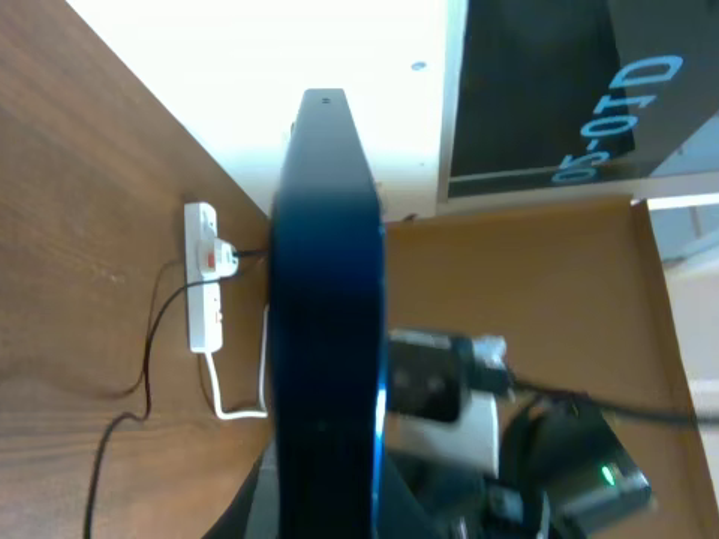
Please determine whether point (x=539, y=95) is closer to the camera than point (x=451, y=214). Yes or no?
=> Yes.
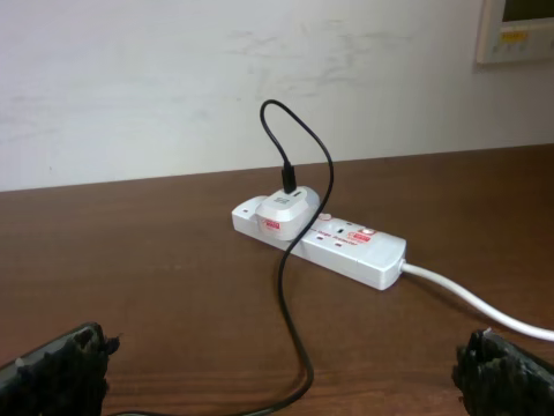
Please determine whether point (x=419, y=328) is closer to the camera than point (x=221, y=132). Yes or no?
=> Yes.
